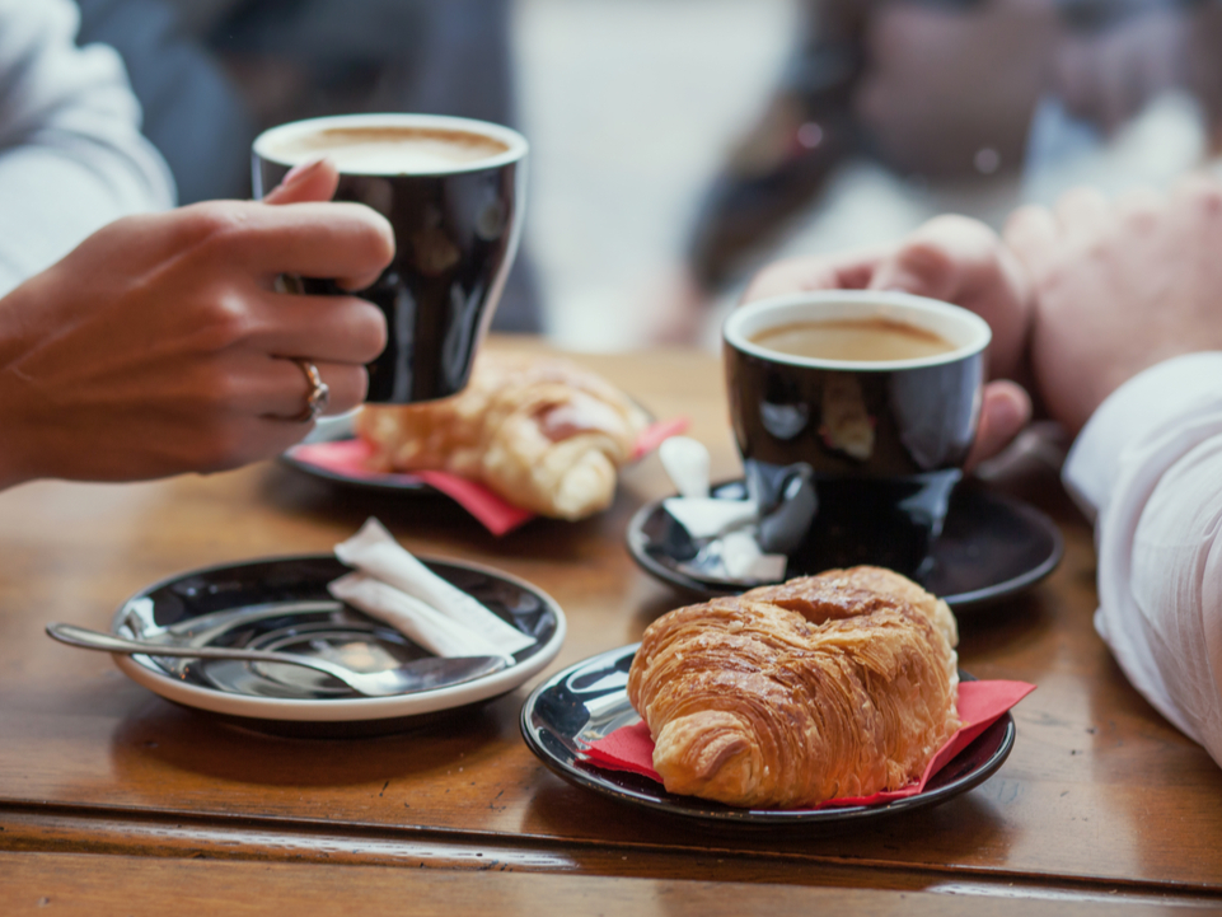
How far is the metal spoon located at <361, 682> from me, looking through this camera?
Answer: 58.2 cm
What's the straight distance from the croissant located at <799, 688> over to the empty plate located at <313, 632>?
Answer: 18.5 cm
How far away does the spot at <337, 782> sit from the point where this was shot?
Answer: 56.4 cm
What's the distance to the red paper napkin located at <967, 706> from the camera position?
Answer: 56.5 cm
So which is further, the croissant located at <799, 688> or the empty plate located at <313, 632>?
Answer: the empty plate
